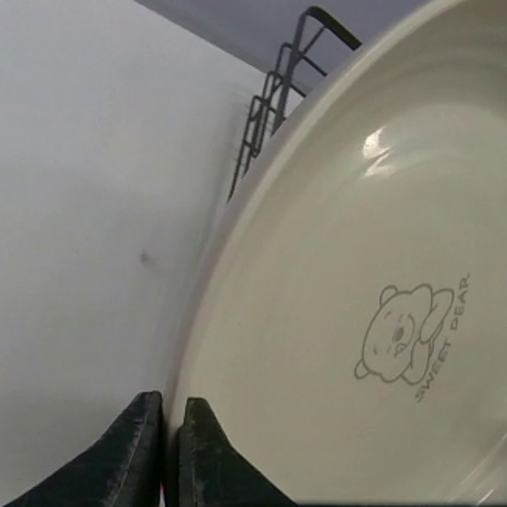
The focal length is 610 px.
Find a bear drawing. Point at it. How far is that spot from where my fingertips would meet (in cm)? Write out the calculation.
Where the fingertips would meet: at (173, 407), depth: about 14.9 cm
Bear drawing: at (400, 336), depth: about 18.5 cm
Ahead = object depth - fingertip depth = 18.5 - 14.9 = 3.6 cm
Right of the fingertips: about 6.8 cm
Down from the fingertips: about -1.7 cm
Total distance = sqrt(ahead^2 + right^2 + down^2) = sqrt(3.6^2 + 6.8^2 + (-1.7)^2) = 7.9 cm
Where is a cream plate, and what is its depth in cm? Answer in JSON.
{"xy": [436, 257], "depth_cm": 17.9}
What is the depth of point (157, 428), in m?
0.13
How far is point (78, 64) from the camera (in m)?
0.48
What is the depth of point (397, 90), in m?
0.15
